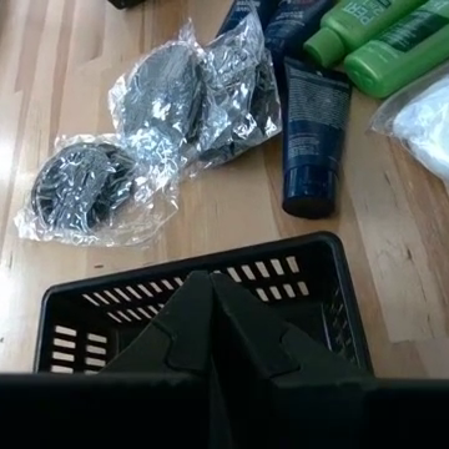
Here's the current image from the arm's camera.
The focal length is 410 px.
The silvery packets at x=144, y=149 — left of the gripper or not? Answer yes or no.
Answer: yes
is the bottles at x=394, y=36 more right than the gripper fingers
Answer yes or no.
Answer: yes
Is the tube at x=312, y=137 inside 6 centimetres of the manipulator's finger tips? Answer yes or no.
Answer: no
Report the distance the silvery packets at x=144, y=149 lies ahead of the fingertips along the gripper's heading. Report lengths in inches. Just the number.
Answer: 7.9
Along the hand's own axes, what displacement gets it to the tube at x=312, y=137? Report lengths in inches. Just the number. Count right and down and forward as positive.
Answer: [2.5, -1.1, 4.9]
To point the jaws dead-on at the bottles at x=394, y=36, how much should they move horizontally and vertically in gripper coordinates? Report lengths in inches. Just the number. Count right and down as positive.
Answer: [4.4, -3.1]
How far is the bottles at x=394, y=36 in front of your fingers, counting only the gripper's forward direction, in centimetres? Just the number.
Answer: 15.0
